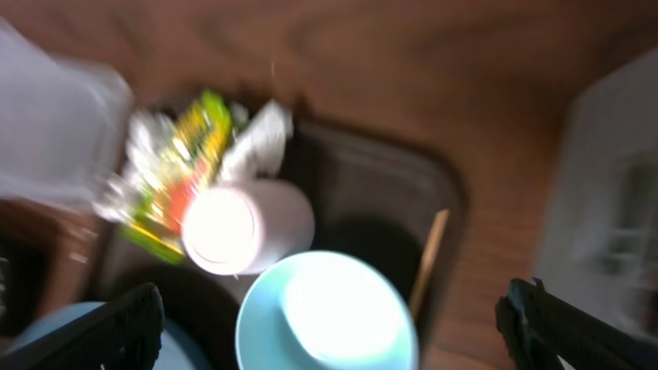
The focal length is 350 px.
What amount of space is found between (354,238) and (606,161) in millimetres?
168

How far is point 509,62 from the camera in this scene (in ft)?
0.86

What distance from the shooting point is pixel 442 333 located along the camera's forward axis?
252 mm

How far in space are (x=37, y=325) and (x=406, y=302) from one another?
0.29 m

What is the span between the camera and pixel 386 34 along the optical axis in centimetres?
28.8

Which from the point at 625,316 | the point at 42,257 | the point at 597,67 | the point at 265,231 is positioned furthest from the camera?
the point at 42,257

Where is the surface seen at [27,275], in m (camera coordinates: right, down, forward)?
(-0.297, 0.089, 0.334)

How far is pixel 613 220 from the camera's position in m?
0.18

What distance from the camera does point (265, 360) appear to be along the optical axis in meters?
0.25

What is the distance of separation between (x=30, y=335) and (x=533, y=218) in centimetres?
39.8

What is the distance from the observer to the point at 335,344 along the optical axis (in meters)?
0.27

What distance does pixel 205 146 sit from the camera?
0.876 feet

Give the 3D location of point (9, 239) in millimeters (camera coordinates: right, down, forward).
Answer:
(-330, 56, 350)

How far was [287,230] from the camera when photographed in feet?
0.77

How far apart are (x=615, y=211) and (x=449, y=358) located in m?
0.14

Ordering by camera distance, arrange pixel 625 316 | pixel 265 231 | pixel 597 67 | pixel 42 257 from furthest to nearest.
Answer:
pixel 42 257 → pixel 597 67 → pixel 265 231 → pixel 625 316

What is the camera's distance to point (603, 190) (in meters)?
0.20

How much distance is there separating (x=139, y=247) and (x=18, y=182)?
0.530 ft

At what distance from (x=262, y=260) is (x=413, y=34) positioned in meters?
0.21

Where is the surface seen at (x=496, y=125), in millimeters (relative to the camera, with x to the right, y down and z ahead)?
(126, -45, 260)

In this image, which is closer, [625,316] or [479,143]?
[625,316]

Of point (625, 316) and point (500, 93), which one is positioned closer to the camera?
point (625, 316)

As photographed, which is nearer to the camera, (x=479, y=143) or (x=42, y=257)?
(x=479, y=143)
